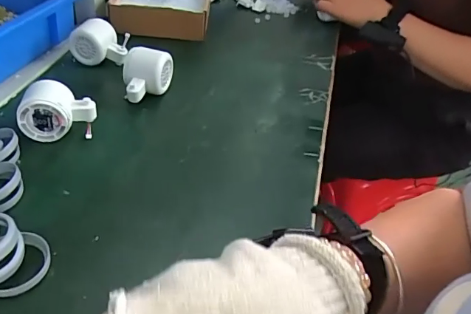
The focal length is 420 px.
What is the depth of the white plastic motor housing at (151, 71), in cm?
56.5
